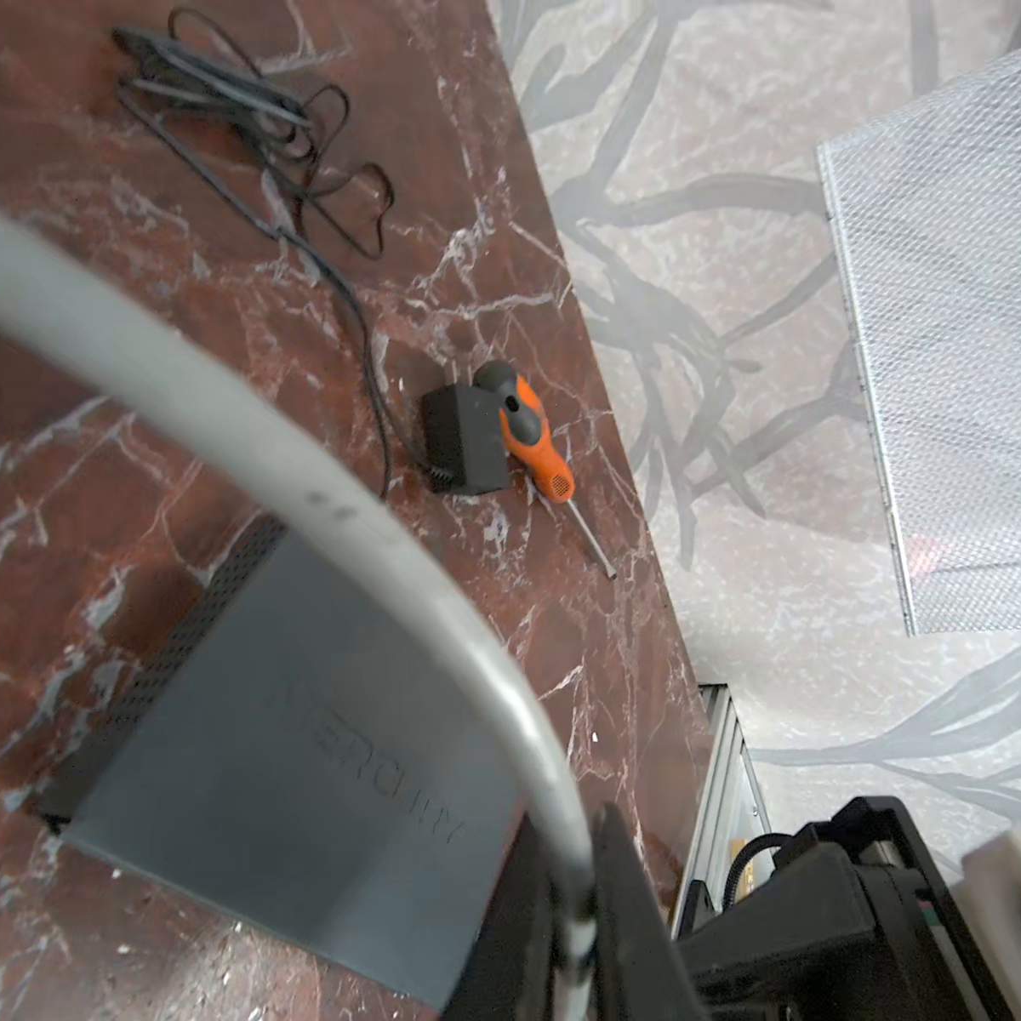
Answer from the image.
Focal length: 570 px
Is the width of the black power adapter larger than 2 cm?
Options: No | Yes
Yes
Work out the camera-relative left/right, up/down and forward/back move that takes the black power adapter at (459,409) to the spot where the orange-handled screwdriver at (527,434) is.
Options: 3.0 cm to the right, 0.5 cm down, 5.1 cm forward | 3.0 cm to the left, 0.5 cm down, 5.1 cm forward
3.0 cm to the right, 0.5 cm down, 5.1 cm forward
